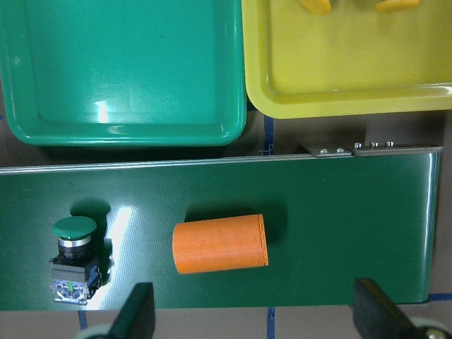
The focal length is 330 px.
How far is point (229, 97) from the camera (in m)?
0.34
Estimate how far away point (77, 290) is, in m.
0.31
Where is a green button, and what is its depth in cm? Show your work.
Position in the image: (73, 227)
Endpoints: (51, 227), (95, 227)
Size in pixels = 95 - 51 = 44 px
Actual size ≈ 3.9 cm
Distance = focal length × actual size / size in pixels = 330 × 3.9 / 44 = 29.2 cm
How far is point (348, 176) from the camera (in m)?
0.30
